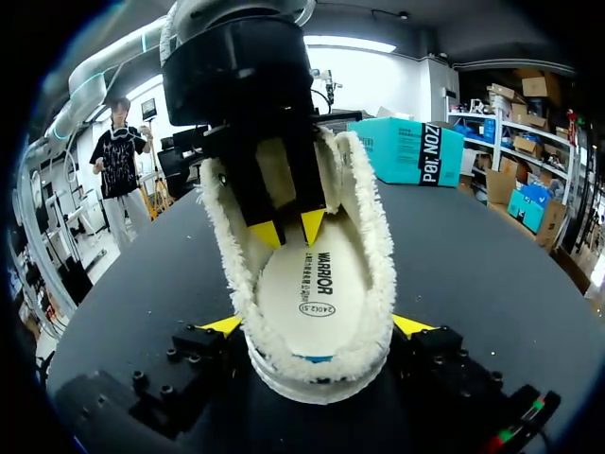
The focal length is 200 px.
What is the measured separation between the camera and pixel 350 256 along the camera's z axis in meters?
0.12

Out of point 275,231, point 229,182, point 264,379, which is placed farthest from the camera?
point 275,231

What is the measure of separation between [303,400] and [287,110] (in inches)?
5.87

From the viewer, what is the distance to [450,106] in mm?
2254

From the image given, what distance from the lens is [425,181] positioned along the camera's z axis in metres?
0.39

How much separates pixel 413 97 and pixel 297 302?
154.14 inches

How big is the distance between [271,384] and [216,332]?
3.2 cm

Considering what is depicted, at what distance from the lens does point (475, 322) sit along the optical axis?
0.332 feet

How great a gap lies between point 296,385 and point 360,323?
0.04 metres

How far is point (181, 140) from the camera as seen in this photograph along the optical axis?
2.22 meters

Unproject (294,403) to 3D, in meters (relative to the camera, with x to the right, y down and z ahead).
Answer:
(-0.010, 0.081, 0.074)

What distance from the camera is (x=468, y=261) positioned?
161 millimetres

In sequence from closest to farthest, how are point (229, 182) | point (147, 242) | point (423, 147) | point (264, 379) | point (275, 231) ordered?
1. point (264, 379)
2. point (229, 182)
3. point (275, 231)
4. point (147, 242)
5. point (423, 147)

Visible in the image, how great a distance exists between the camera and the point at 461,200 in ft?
1.09

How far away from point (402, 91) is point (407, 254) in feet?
12.28

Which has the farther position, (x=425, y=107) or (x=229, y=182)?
(x=425, y=107)

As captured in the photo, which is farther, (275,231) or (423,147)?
(423,147)

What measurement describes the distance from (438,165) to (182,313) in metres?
0.52

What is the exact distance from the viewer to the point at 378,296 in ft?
0.24

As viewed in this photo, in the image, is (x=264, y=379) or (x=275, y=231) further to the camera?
(x=275, y=231)

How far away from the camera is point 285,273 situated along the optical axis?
11.7 cm

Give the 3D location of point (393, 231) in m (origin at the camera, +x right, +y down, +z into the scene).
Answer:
(0.091, -0.011, 0.218)

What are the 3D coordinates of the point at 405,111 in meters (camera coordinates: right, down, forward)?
(1.579, -2.280, 2.684)
